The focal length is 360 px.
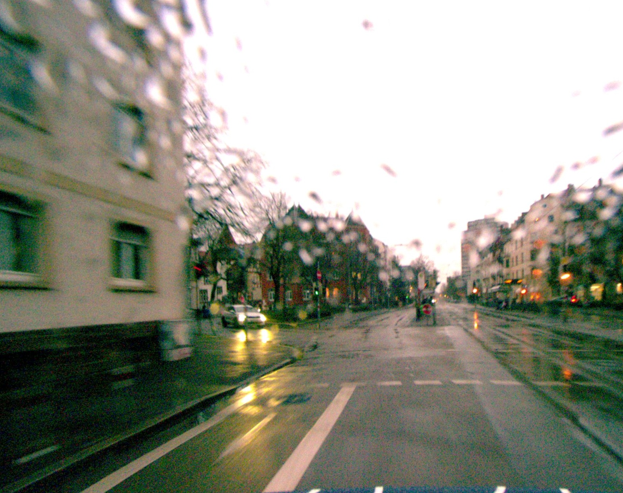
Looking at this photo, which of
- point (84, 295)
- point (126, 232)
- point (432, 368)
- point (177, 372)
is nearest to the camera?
point (432, 368)

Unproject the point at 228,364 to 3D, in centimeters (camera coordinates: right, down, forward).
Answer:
(-223, 336, 1045)

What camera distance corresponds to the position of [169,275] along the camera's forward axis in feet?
36.5

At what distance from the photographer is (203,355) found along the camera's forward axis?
467 inches

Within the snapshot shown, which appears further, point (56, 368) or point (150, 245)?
point (150, 245)

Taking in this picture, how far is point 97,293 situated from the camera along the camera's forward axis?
8.97 metres

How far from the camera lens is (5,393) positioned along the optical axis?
6.96 m

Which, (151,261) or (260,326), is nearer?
(151,261)

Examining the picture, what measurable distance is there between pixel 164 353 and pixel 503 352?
9339 millimetres

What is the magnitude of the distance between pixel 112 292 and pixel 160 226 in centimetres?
247

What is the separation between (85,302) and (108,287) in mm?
646

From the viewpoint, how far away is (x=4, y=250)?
794 centimetres

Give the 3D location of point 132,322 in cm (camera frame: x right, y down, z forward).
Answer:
(-424, 195, 971)

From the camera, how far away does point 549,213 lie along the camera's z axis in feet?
206

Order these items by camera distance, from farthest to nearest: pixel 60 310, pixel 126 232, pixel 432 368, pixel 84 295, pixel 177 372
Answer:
1. pixel 126 232
2. pixel 177 372
3. pixel 84 295
4. pixel 60 310
5. pixel 432 368

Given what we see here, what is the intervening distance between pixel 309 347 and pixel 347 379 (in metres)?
6.97

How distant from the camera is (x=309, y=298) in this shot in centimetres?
6988

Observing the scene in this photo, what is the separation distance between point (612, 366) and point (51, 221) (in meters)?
11.9

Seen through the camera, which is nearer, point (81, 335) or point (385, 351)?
point (81, 335)

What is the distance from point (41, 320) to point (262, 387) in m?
4.23

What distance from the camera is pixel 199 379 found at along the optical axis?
8486 mm

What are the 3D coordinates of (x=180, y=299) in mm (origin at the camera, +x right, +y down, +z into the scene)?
(-3661, 1630, 11376)

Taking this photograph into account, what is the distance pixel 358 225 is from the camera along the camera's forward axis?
76007 millimetres
